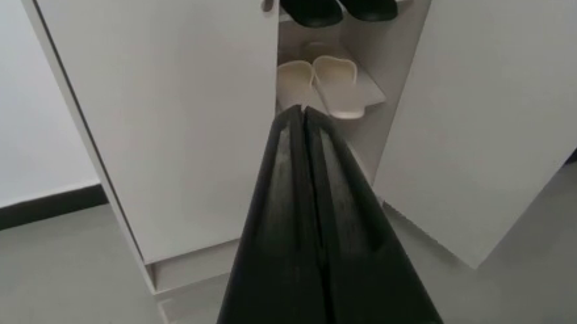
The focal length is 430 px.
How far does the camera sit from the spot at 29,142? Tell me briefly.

Relative to the camera, the spot at 29,142 sits at a depth of 773 mm.

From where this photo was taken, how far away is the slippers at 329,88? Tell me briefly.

The distance between the lens and the slippers at 329,88 is 734 mm.

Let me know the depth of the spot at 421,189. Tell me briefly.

The distance from the camera to the spot at 421,189 is 784 mm.

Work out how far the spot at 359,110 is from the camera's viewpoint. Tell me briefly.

The spot at 359,110 lies at roughly 702 mm from the camera.

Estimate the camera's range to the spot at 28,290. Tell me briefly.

The range from the camera to the spot at 28,290 is 825 mm.

